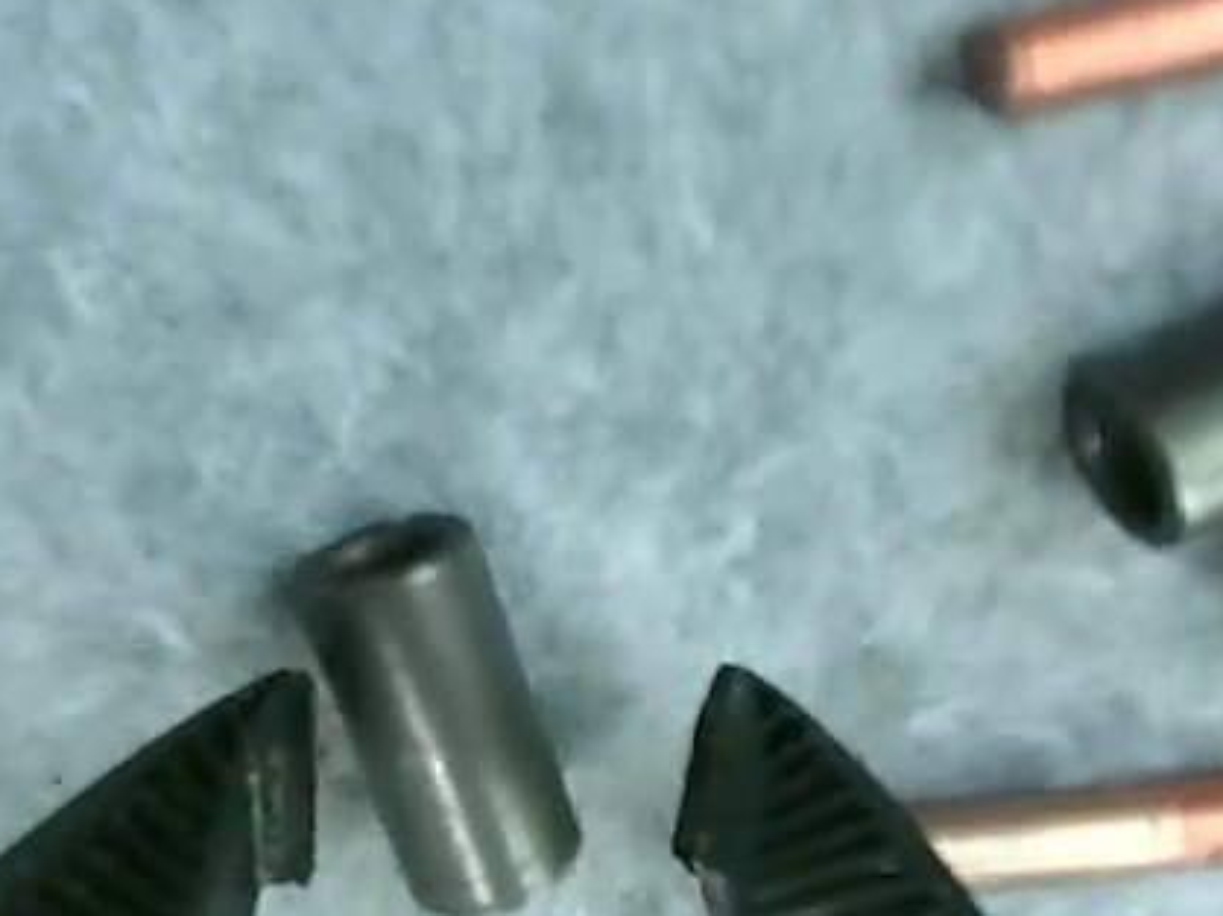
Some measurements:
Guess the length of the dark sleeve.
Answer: 4 centimeters
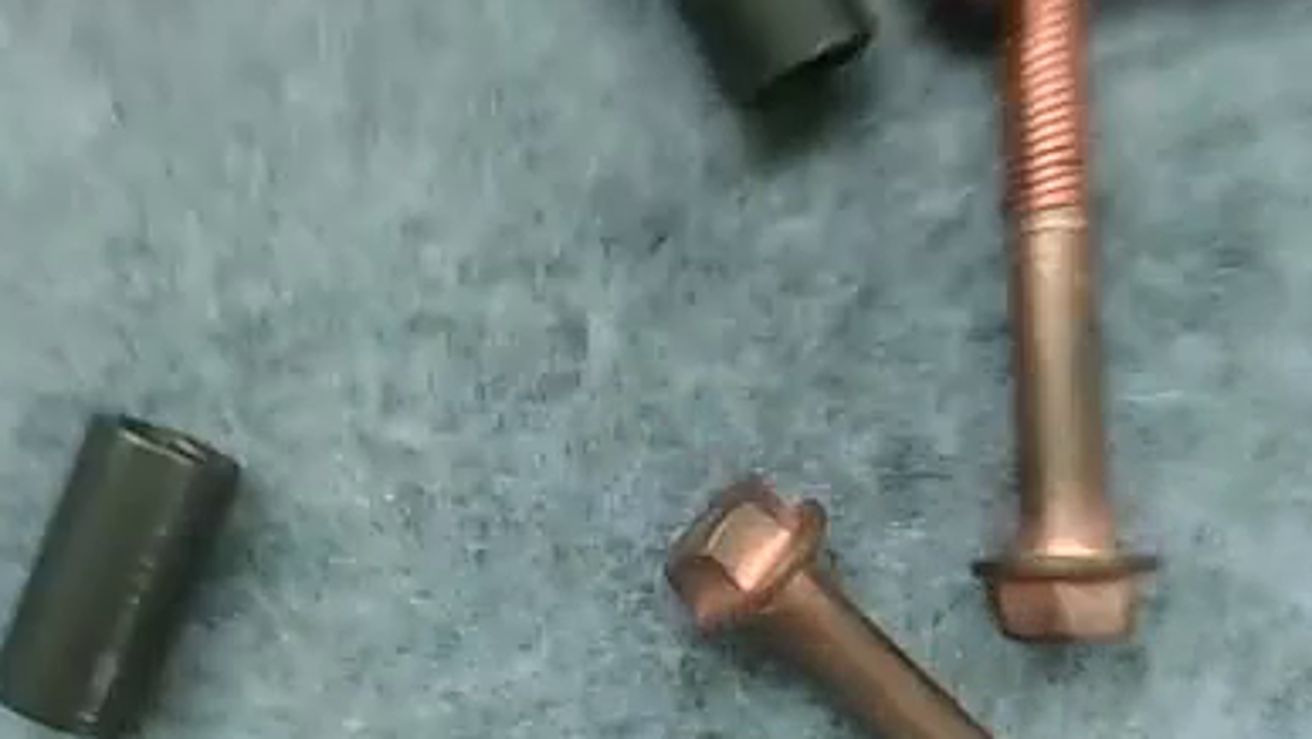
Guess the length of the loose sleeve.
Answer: 4 centimeters
